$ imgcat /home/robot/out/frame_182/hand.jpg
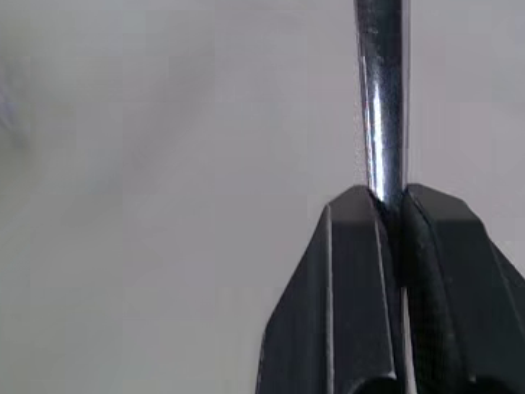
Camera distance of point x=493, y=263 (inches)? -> 2.7 in
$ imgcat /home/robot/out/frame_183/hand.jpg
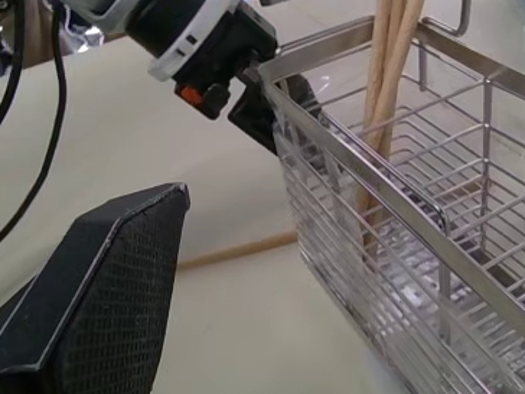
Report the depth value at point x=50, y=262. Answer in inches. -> 2.8 in
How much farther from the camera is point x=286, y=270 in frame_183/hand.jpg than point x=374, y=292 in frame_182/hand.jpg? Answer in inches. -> 11.3 in
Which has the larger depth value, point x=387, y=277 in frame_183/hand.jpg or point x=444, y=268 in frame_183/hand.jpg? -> Point x=387, y=277 in frame_183/hand.jpg
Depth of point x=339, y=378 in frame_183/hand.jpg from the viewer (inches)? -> 11.4 in
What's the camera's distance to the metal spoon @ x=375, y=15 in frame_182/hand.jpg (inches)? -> 3.5 in
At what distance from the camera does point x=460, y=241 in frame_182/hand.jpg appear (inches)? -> 2.8 in
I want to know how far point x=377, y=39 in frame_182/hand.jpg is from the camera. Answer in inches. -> 3.6 in
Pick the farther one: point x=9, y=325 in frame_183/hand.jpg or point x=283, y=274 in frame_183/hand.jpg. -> Point x=283, y=274 in frame_183/hand.jpg
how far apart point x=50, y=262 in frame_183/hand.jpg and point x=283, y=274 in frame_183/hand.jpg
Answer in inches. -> 11.2 in
